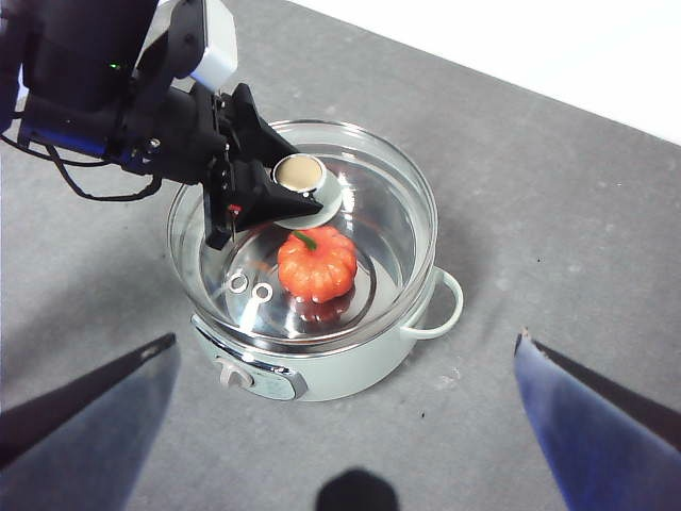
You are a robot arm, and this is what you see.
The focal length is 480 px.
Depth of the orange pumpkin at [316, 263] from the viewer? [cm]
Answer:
45.8
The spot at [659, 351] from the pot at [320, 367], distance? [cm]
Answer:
37.6
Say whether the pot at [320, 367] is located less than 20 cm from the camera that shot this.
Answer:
no
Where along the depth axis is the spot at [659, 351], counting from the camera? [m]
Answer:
0.516
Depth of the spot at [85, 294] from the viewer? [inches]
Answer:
22.3
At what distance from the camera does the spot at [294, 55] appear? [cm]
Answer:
80.6
